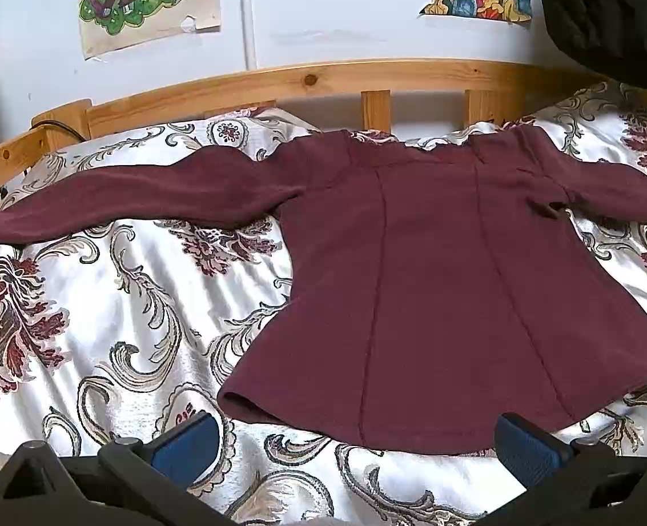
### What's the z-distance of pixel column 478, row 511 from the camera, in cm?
20.9

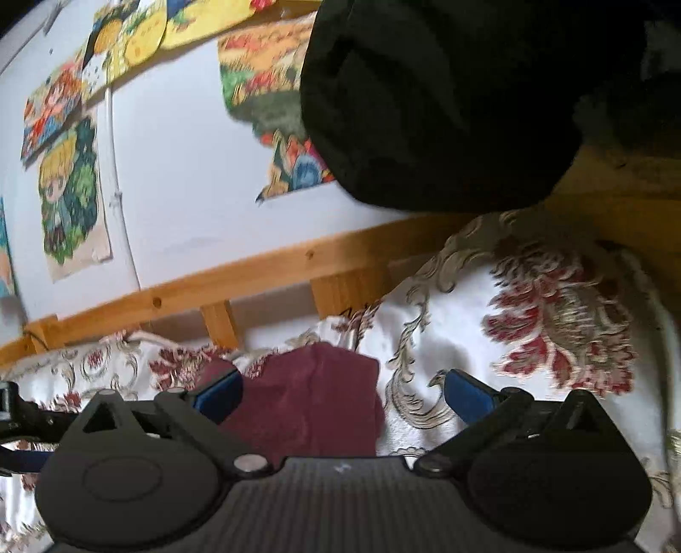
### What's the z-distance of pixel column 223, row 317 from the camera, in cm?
49.0

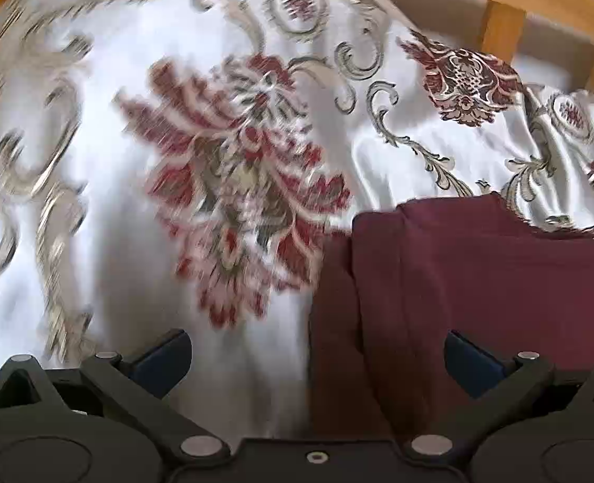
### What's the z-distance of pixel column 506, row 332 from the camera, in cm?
21.5

